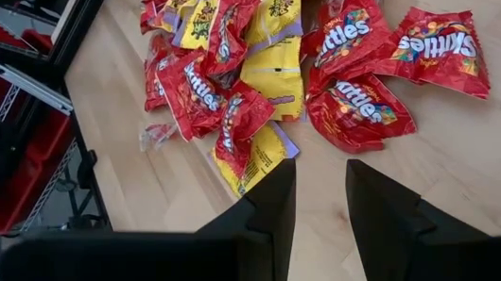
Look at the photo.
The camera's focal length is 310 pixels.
the red packet @ x=358, y=114 width, estimated - 60 millimeters
grip width for the red sweet @ x=438, y=56 - 61 millimeters
